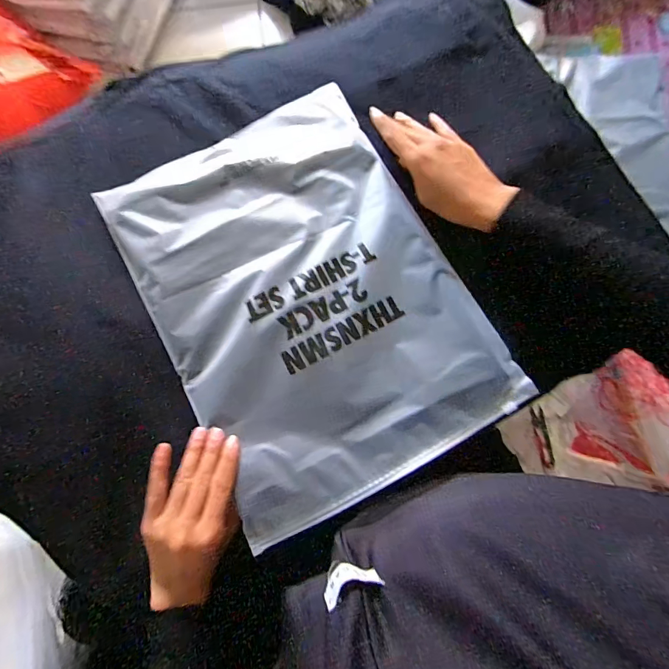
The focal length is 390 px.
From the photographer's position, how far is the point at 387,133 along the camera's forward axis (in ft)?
1.32

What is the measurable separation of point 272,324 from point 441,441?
7.62 inches

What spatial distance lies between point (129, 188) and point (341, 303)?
0.25 metres

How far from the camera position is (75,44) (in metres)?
0.74

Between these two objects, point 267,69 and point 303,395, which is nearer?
point 303,395

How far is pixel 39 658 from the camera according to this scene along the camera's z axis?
51.6 centimetres

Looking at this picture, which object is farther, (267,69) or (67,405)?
(267,69)

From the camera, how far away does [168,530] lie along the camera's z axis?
0.31m

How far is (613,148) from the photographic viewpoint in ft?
2.42

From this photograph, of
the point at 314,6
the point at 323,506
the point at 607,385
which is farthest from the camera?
the point at 314,6

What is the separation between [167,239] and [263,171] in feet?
0.41

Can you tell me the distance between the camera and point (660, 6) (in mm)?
821

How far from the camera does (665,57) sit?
2.661 feet

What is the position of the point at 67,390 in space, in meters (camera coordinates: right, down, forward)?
(-0.274, 0.057, 0.395)

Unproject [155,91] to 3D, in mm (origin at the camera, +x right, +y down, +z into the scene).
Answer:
(-210, -286, 454)

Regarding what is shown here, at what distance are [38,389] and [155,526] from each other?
184 millimetres

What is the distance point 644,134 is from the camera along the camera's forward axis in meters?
0.74

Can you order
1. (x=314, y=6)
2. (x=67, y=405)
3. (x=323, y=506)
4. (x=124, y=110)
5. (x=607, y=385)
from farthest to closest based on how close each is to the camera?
(x=314, y=6)
(x=607, y=385)
(x=124, y=110)
(x=67, y=405)
(x=323, y=506)

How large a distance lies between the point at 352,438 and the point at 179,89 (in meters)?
0.45

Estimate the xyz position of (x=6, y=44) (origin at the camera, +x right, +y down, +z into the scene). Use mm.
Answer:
(-595, -526, 700)

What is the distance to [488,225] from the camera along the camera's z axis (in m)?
0.36

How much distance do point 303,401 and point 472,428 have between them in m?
0.16

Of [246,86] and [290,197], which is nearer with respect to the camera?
[290,197]
